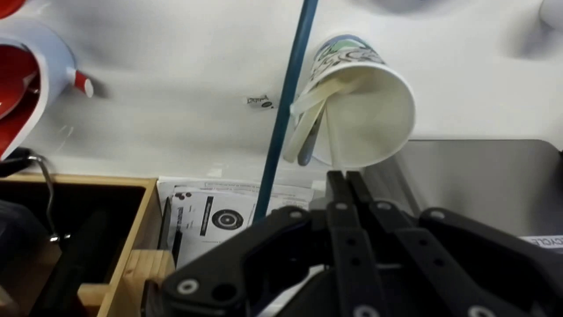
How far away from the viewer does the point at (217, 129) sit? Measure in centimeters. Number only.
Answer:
37.2
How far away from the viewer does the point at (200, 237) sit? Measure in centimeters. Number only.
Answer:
48.2
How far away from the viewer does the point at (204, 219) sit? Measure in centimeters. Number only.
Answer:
45.9
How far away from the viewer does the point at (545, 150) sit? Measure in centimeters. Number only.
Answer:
38.8
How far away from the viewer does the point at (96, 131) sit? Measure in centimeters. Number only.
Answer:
36.5
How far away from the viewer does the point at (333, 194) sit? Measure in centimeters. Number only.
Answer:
14.2
